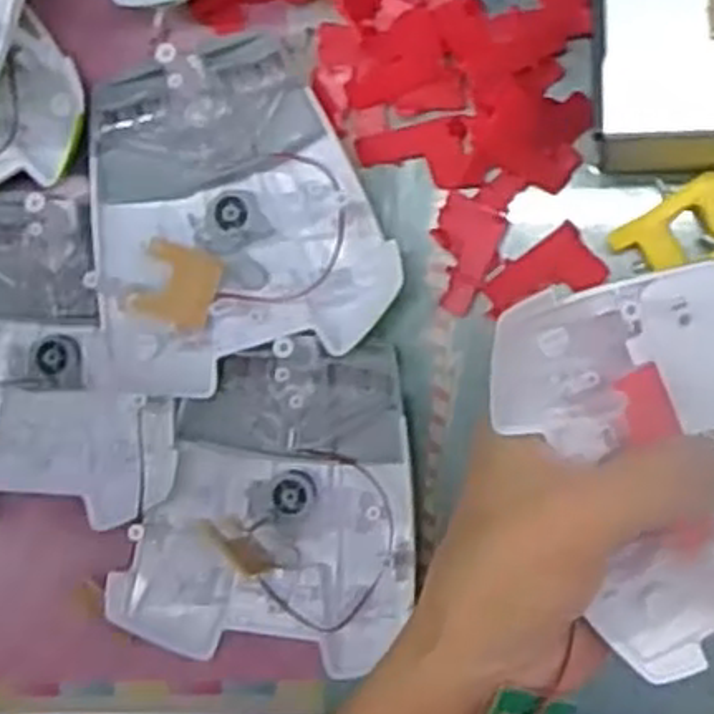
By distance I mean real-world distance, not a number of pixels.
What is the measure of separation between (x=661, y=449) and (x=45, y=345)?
0.222 metres

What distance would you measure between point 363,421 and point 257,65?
0.124m

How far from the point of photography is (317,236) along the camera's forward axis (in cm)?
35.8

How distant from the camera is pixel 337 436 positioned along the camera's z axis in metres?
0.360

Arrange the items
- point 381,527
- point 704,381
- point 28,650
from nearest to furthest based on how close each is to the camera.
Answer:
point 704,381 < point 381,527 < point 28,650

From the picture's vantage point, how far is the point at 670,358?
0.256 m

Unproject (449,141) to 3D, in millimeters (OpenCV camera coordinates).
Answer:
(31, -70, 343)

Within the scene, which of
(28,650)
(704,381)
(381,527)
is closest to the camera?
(704,381)

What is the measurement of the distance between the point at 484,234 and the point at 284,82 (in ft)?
0.272

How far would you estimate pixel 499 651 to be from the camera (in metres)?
0.262

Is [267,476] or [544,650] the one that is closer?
[544,650]

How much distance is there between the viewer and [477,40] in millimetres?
330

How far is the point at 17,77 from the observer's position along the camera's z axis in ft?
1.190

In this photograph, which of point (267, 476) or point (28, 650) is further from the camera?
point (28, 650)

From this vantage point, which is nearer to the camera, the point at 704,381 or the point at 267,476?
the point at 704,381

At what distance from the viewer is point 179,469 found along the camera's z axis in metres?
0.372

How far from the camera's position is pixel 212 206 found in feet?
1.184

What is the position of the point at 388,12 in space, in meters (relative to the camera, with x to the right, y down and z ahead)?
(0.010, -0.111, 0.339)

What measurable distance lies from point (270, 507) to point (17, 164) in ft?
0.468

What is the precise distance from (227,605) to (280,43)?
19.0cm

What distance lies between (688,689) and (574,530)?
133 mm

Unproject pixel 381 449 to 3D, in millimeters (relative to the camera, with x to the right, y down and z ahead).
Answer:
(9, 30, 348)

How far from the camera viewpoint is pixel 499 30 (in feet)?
1.076
